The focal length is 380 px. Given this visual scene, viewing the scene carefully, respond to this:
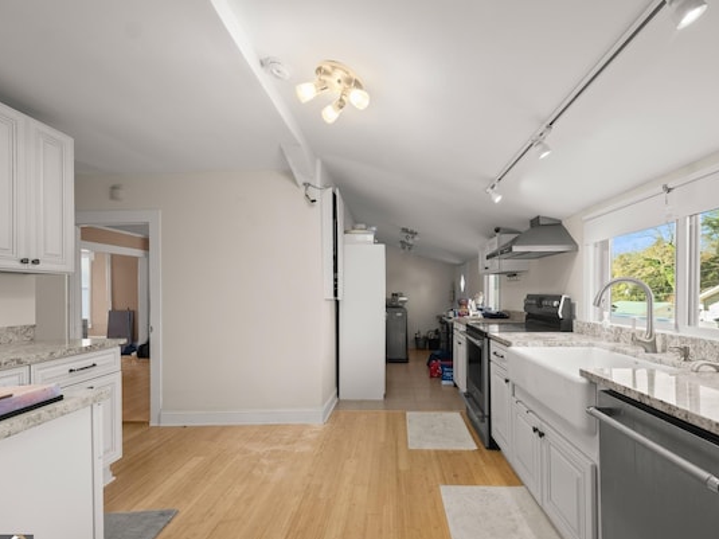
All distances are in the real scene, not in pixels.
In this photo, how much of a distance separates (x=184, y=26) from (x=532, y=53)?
1.53 meters

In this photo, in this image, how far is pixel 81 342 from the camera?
8.17 ft

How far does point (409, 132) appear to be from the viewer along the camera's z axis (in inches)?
102

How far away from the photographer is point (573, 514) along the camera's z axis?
1528 millimetres

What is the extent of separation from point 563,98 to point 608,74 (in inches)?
9.9

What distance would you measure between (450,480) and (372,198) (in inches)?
135

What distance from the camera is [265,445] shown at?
3.04 m

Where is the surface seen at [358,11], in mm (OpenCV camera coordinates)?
(-2, -1034, 1547)

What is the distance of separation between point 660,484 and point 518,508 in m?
1.22

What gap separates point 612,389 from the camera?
4.20ft

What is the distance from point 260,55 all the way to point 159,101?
2.77 feet

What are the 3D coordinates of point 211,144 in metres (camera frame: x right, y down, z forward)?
(-1.17, -1.00, 3.13)

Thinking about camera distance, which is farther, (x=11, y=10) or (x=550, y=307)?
(x=550, y=307)

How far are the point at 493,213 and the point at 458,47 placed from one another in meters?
2.49

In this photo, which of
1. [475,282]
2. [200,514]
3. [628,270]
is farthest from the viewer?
[475,282]

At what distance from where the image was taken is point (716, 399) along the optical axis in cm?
102

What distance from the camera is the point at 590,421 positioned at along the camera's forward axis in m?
1.40

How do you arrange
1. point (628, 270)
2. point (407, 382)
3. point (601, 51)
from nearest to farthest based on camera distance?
point (601, 51), point (628, 270), point (407, 382)

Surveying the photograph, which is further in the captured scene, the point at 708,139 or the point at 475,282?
the point at 475,282

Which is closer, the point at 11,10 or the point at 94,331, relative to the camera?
the point at 11,10

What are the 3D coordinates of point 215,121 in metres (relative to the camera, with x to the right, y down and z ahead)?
(-1.01, -1.04, 2.76)

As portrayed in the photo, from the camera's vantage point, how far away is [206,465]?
2.71 metres

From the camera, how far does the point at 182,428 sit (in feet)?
11.5
